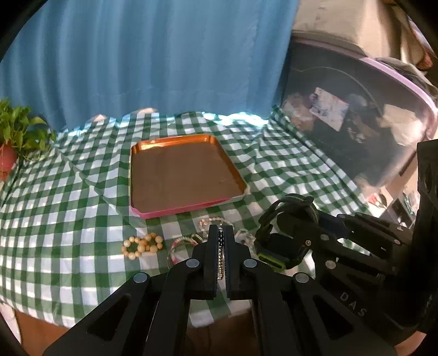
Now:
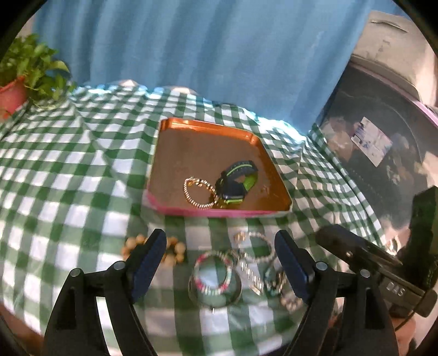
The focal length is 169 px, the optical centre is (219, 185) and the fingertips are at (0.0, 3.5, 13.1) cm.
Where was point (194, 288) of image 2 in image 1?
[172, 265]
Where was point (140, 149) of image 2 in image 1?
[120, 176]
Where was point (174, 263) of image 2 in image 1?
[156, 250]
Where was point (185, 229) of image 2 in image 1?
[161, 225]
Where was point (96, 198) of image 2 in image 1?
[98, 220]
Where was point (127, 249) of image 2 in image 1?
[125, 248]
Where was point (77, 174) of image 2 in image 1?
[80, 207]
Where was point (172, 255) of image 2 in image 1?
[155, 245]
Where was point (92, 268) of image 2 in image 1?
[105, 267]
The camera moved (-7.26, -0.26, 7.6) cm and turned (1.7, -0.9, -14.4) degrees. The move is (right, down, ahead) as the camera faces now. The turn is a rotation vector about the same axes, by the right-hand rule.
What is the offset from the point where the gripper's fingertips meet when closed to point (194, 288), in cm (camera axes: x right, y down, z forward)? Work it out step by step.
Same point in image 1: (172, 265)
Lens distortion: too large to triangulate
Depth ≈ 16.2 cm
Right of the camera ≈ -2.8 cm
Down from the camera ≈ 11.5 cm
Offset = (right, down, depth) − fingertips = (-2.8, 11.5, 16.2) − (0.0, 3.5, 13.1) = (-2.8, 8.0, 3.1) cm
Would the fingertips close on that exact spot? no
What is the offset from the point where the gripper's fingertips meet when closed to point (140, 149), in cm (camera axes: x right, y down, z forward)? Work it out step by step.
Same point in image 1: (120, 176)
Lens distortion: too large to triangulate
Depth ≈ 27.1 cm
Right of the camera ≈ -13.9 cm
Down from the camera ≈ -6.3 cm
Offset = (right, down, depth) − fingertips = (-13.9, -6.3, 27.1) − (0.0, 3.5, 13.1) = (-13.9, -9.8, 14.0) cm
Would the fingertips close on that exact spot? no
